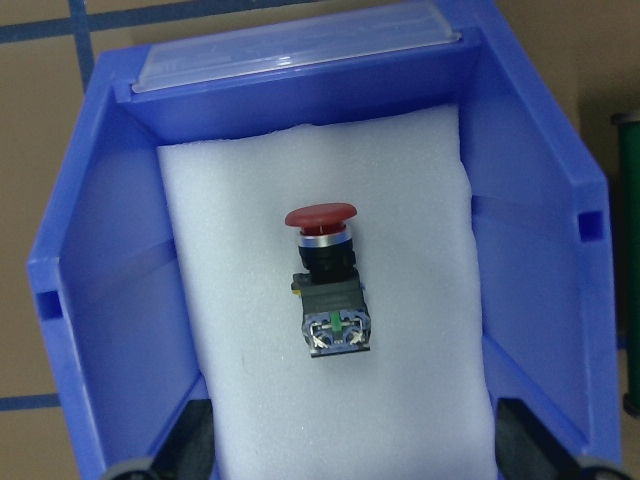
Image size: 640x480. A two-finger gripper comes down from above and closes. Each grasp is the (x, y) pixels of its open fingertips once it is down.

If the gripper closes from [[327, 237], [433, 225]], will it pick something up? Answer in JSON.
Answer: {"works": false, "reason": "finger_hits_object"}

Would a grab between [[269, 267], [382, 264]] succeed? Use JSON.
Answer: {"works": true}

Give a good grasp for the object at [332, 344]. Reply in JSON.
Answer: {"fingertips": [[275, 282], [379, 269]]}

